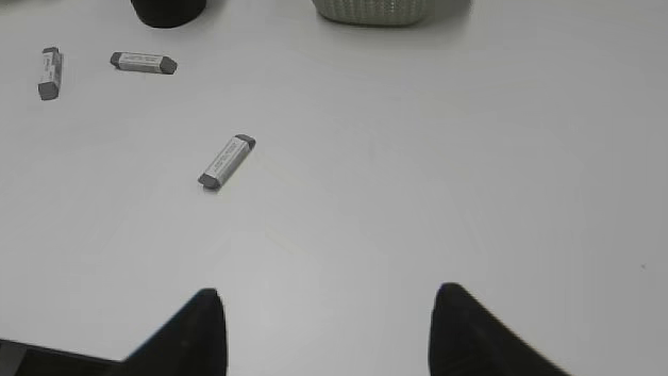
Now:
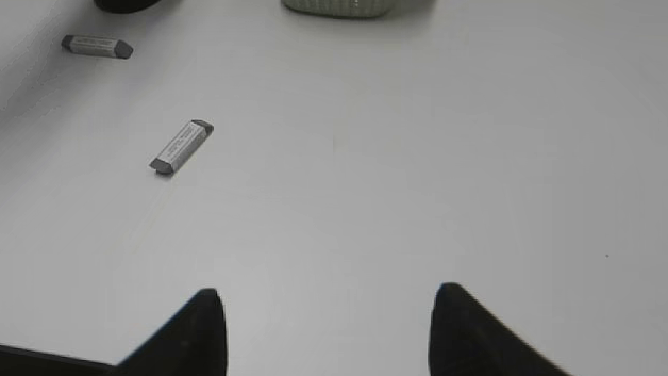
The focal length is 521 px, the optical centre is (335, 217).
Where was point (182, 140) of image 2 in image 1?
[227, 155]
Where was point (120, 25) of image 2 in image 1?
[165, 39]
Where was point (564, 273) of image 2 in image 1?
[599, 285]
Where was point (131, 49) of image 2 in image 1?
[175, 65]
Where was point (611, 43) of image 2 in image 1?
[650, 46]
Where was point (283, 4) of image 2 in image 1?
[319, 14]
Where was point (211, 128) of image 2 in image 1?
[253, 142]
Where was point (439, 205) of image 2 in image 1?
[475, 217]
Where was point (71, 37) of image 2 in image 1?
[119, 54]
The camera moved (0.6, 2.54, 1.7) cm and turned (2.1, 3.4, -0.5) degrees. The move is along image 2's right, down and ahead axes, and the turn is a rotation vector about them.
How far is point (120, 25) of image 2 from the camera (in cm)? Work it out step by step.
In image 1: (165, 39)
Lens distortion: small
Corrected for the turn = (165, 39) rotated by (-2.1, -3.4, 0.5) degrees = (134, 55)
Disparity in y = 55 - 25 = 30 px
Pixels from centre = 55 - 217 = -162 px
Depth = (focal length * move down - pixels from centre * move ahead) / disparity = (521 * 2.54 - (-162) * 1.7) / 30 = (1323.34 - (-275.4)) / 30 = 1598.74 / 30 = 53.3 cm
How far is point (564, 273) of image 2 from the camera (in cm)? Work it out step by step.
In image 1: (599, 285)
Lens distortion: small
Corrected for the turn = (599, 285) rotated by (-2.1, -3.4, 0.5) degrees = (562, 304)
Disparity in y = 304 - 273 = 31 px
Pixels from centre = 304 - 217 = 87 px
Depth = (focal length * move down - pixels from centre * move ahead) / disparity = (521 * 2.54 - 87 * 1.7) / 31 = (1323.34 - 147.9) / 31 = 1175.44 / 31 = 37.9 cm
